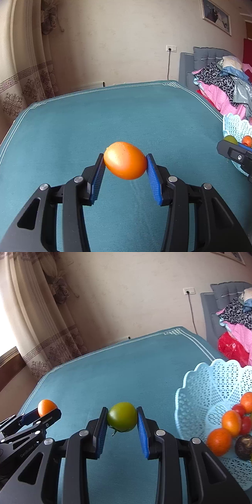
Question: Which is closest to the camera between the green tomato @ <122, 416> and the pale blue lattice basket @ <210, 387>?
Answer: the green tomato

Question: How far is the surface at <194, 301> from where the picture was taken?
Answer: 1.137 m

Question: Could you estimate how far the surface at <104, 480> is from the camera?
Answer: 0.135 m

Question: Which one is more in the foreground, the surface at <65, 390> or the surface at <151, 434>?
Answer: the surface at <151, 434>

